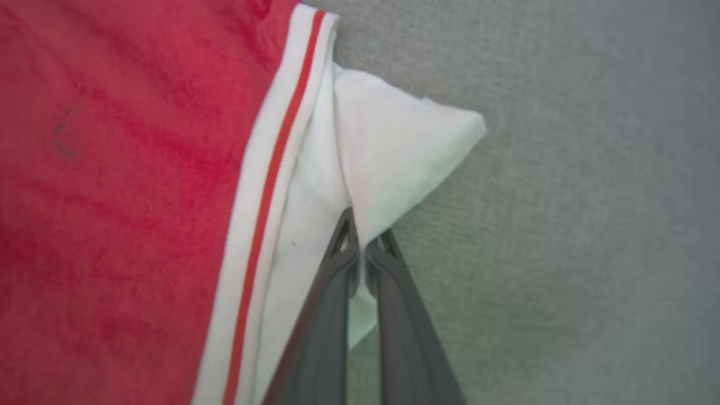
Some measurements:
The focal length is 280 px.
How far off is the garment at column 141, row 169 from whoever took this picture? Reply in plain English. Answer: The depth is 9.9 cm.
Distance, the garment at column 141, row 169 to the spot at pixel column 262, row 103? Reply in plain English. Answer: Close to 5.0 cm.
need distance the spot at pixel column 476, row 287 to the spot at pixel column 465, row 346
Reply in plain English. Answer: Somewhere around 2.8 cm.
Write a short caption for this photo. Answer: Gripper pinching folded fabric
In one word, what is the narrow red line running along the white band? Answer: Stripe
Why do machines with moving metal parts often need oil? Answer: Oil reduces friction between the parts, so they wear less and run cooler.
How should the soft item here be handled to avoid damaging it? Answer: Grip it firmly enough not to slip, but lift it slowly so it doesn't stretch or snag.
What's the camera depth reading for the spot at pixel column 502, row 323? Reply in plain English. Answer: Looks like 13.0 cm.
